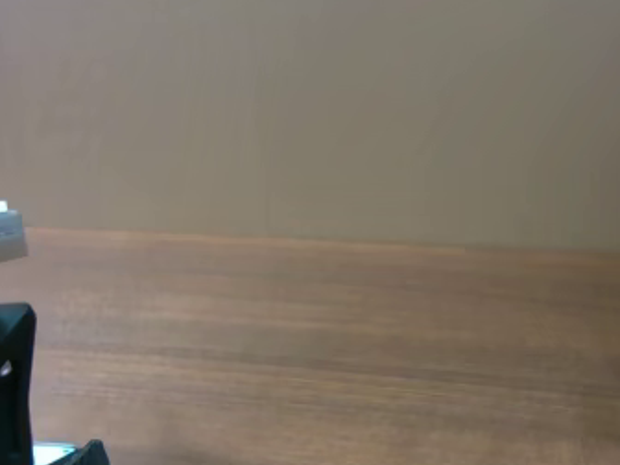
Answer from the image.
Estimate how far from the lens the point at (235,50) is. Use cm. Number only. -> 60.8
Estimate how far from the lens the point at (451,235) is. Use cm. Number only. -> 62.5
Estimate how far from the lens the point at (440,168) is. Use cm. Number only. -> 60.1
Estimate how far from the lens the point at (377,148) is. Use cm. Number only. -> 60.9
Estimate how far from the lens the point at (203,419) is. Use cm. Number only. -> 39.7
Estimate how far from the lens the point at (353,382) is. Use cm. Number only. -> 41.8
